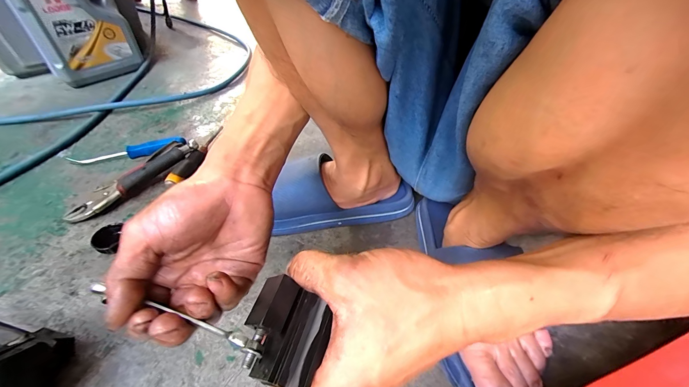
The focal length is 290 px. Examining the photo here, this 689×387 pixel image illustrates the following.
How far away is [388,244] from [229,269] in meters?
0.262

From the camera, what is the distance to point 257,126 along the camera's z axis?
0.269m

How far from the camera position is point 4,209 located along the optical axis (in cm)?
44.9

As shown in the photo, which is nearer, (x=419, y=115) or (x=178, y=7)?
(x=419, y=115)

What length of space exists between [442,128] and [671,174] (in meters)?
0.166

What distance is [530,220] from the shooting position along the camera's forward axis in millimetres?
210

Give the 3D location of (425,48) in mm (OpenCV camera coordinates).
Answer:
(58, -104, 209)

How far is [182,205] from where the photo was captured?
0.201 meters

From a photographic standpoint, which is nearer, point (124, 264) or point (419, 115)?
point (124, 264)

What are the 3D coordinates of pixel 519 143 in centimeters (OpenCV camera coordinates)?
(8.6, -2.5, 14.3)

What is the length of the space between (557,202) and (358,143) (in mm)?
206

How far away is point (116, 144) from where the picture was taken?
588 mm

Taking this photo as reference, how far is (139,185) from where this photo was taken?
0.484 meters

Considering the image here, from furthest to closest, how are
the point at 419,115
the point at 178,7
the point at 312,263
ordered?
the point at 178,7
the point at 419,115
the point at 312,263

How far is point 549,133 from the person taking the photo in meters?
0.127

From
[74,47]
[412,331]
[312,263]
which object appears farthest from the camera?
[74,47]

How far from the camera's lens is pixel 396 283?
0.151 metres

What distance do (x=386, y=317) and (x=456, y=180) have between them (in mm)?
201

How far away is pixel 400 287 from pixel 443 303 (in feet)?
0.075

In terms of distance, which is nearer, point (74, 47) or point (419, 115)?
point (419, 115)

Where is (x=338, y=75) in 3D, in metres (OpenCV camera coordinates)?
(-0.004, -0.082, 0.203)

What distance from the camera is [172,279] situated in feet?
0.717

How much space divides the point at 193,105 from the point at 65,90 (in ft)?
1.086
